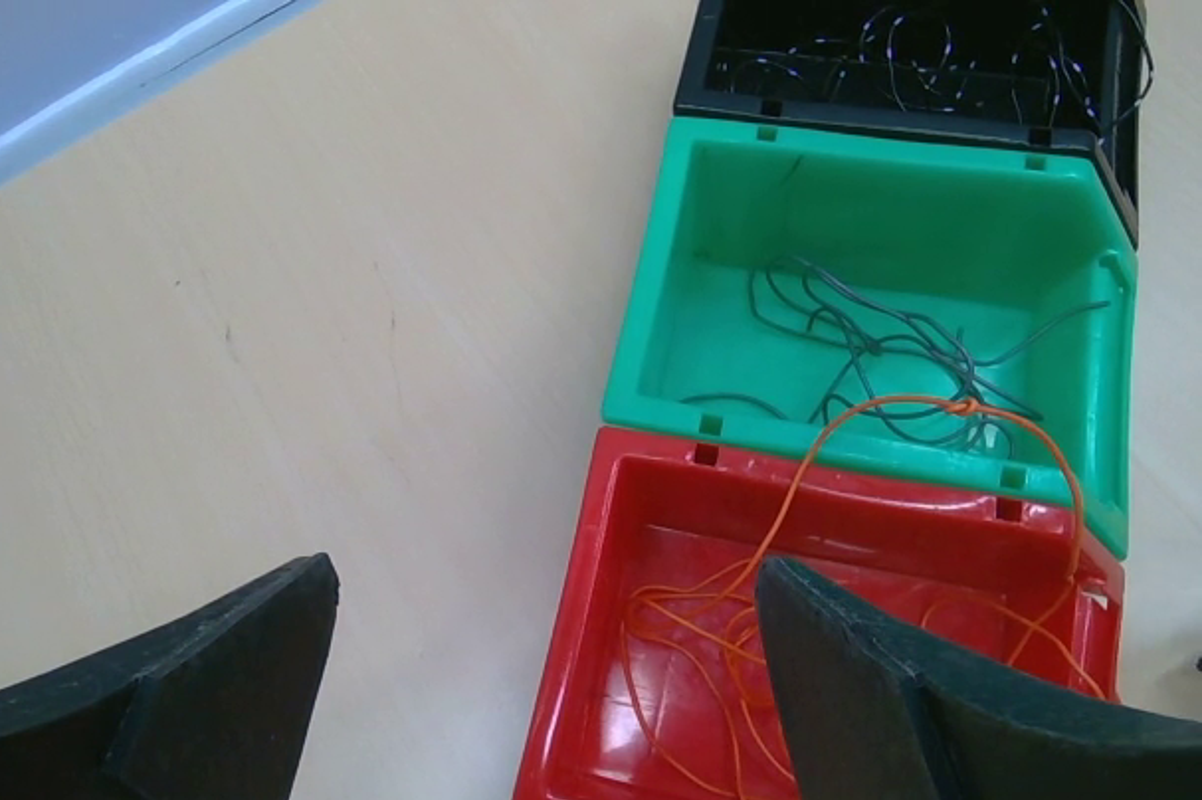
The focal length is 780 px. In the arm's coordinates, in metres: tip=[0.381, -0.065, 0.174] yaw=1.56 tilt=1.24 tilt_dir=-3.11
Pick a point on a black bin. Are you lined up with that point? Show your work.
Black bin: pixel (1010, 74)
Where the gripper would land if lowered straight down: (597, 643)
Offset right in the picture: about 0.183 m
Offset up in the picture: about 0.252 m
Picture right, in the arm's axes = (cos(yaw), sin(yaw)) = (cos(1.56), sin(1.56)) = (0.011, 1.000)
Picture up, in the arm's axes = (-sin(yaw), cos(yaw)) = (-1.000, 0.011)
Move = offset right * picture right + offset up * picture up = 0.183 * (0.011, 1.000) + 0.252 * (-1.000, 0.011) = (-0.250, 0.186) m
Goal = tip + move = (0.381, -0.065) + (-0.250, 0.186) = (0.131, 0.121) m
Distance to move = sqrt((-0.250)^2 + 0.186^2) = 0.312 m
Lined up (within 0.02 m)? 0.312 >= 0.02, so no
